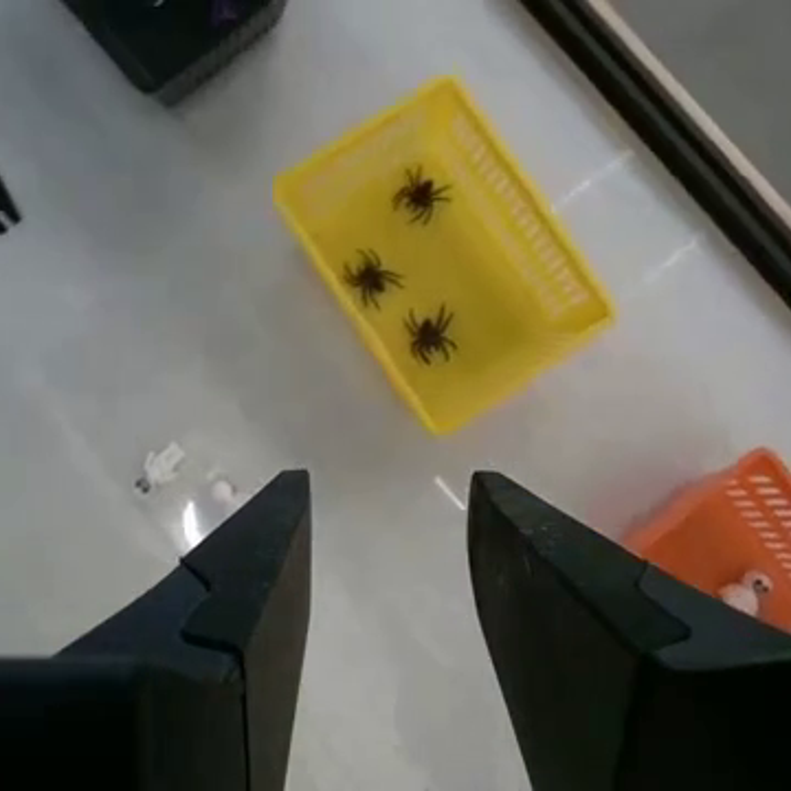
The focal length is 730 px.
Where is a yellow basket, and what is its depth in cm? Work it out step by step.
Location: (486, 262)
Edge pixels: (349, 316), (538, 190)
Span in pixels = √((538 − 349)² + (316 − 190)²) = 227 px
Physical span ≈ 11.8 cm
Distance from the camera = focal length × physical span ÷ span in pixels = 730 × 11.8 ÷ 227 = 37.9 cm
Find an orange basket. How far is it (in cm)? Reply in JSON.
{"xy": [741, 526], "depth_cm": 39.5}
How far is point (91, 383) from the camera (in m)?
0.400
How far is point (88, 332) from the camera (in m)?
0.403
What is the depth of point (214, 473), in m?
0.396
